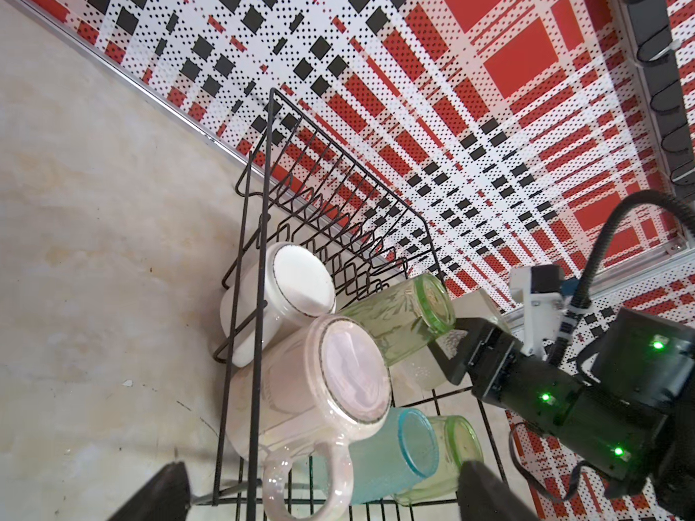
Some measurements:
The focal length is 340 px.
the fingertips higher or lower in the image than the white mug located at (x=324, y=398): lower
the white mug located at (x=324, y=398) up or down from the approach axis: down
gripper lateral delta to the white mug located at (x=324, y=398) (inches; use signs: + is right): 0.1
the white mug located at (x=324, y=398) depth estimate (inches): 8.6
